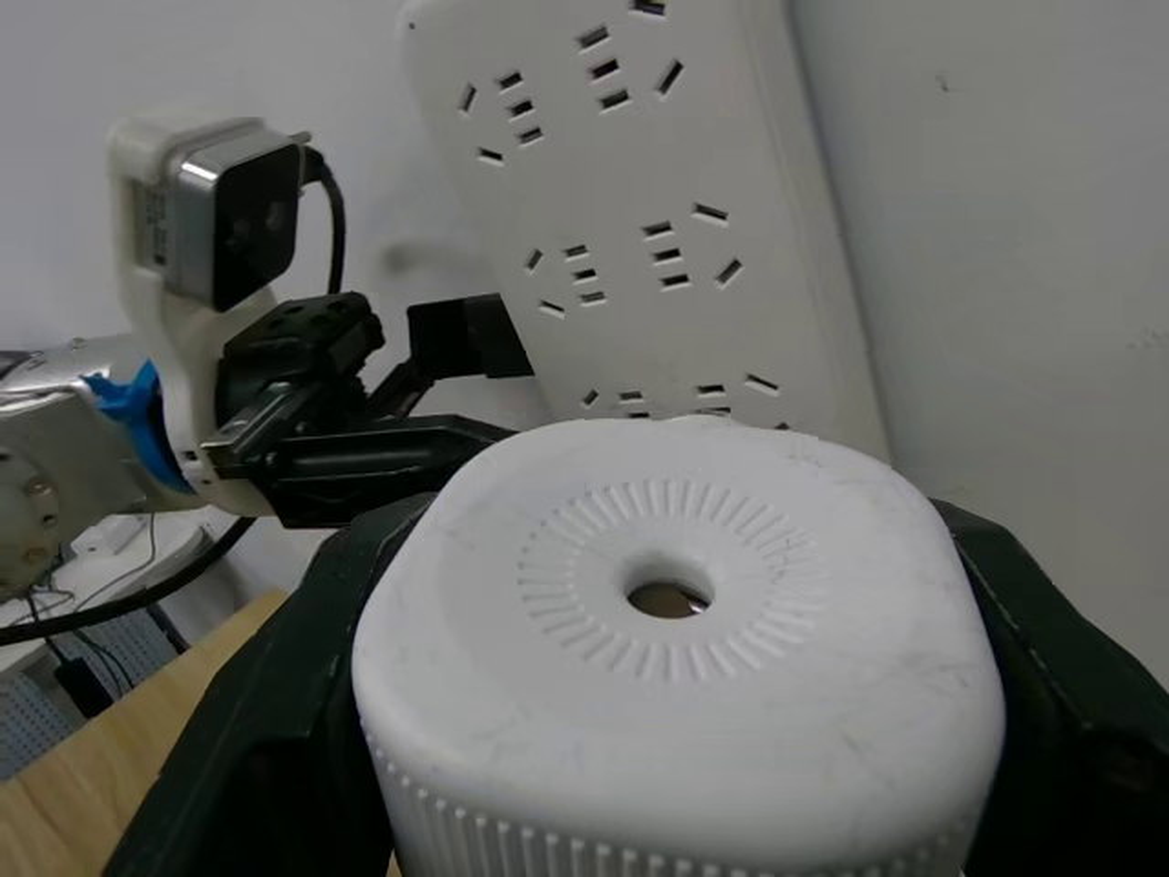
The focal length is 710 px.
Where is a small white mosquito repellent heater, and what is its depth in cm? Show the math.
Pixel: (676, 647)
Endpoints: (355, 646), (989, 646)
Size in pixels = 989 - 355 = 634 px
True size ≈ 5.5 cm
Distance = focal length × true size / size in pixels = 710 × 5.5 / 634 = 6.2 cm
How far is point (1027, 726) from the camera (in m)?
0.06
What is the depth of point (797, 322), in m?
0.16
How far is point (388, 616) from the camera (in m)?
0.06
